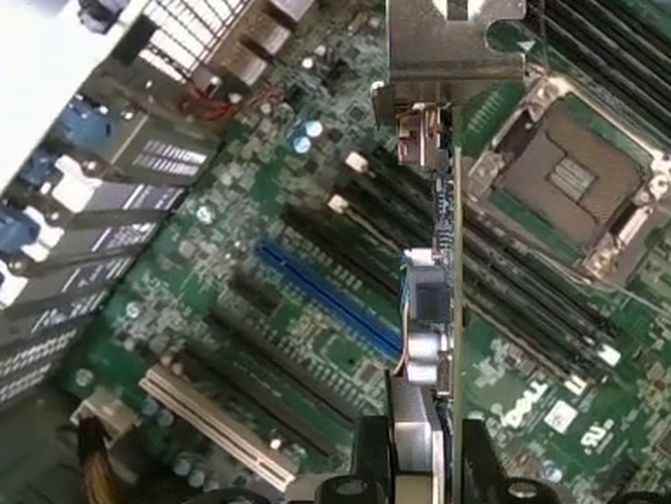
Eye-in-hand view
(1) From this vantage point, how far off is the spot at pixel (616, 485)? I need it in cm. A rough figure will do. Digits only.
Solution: 33
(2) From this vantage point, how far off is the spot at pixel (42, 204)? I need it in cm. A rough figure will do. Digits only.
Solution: 23
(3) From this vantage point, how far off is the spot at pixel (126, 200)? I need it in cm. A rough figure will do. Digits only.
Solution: 27
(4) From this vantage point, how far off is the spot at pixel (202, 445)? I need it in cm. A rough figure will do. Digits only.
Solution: 34
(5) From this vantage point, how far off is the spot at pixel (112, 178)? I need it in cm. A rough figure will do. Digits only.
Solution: 23
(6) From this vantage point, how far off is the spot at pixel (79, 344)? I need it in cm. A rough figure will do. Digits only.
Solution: 34
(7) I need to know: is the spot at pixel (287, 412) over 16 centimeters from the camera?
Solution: Yes
